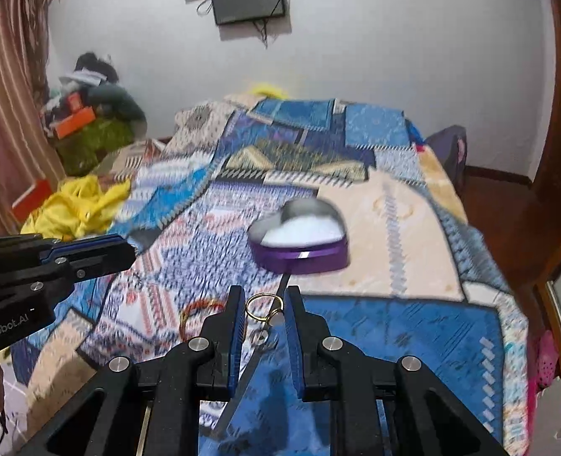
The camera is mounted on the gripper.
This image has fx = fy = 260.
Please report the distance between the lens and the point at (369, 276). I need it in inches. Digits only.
8.6
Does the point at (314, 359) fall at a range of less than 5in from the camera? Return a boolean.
True
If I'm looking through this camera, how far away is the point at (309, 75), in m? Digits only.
1.287
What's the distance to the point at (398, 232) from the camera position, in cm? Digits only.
26.4
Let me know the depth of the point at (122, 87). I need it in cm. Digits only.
140.0
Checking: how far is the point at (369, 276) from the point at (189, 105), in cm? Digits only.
166.6
